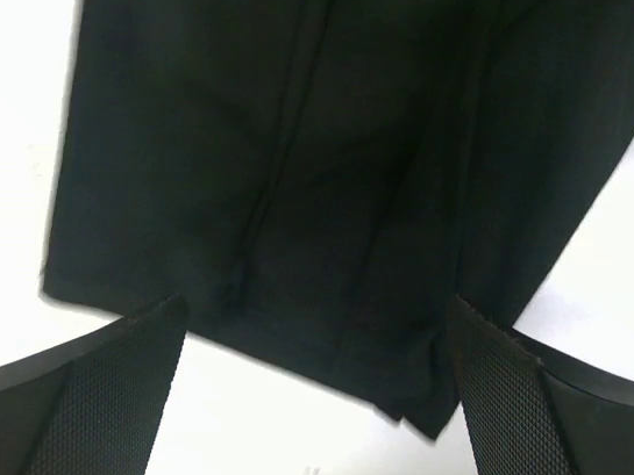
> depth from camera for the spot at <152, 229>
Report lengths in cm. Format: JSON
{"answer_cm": 22.3}
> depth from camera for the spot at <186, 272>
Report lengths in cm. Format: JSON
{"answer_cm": 22.8}
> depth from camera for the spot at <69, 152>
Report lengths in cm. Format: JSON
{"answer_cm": 21.5}
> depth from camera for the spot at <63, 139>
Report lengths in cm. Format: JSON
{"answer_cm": 21.4}
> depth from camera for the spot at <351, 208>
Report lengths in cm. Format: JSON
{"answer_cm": 21.0}
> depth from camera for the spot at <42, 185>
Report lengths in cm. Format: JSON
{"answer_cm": 22.2}
